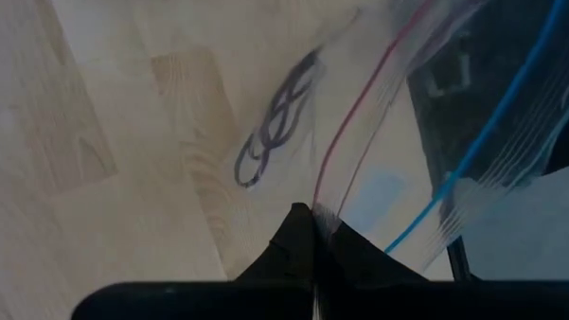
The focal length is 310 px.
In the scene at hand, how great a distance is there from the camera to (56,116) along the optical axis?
0.625 ft

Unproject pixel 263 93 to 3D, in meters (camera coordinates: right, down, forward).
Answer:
(-0.016, -0.050, 0.233)

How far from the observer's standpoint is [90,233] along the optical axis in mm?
199

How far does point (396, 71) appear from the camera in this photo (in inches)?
10.53

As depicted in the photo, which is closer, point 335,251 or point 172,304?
point 172,304

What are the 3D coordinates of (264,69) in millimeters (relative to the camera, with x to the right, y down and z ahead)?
(-15, -68, 232)

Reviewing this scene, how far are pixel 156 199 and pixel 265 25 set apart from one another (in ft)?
0.49

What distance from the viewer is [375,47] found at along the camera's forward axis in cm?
26.0

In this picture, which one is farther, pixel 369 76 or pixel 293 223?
pixel 369 76

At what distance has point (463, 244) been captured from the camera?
308 millimetres

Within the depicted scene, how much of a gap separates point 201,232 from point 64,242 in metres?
0.09

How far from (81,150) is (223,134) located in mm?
91

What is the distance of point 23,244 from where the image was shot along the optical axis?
7.38 inches

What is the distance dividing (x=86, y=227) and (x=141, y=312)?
19.9 centimetres

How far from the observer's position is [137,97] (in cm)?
20.5

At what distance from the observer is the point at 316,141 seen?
0.25 metres

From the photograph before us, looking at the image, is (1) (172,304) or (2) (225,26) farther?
(2) (225,26)
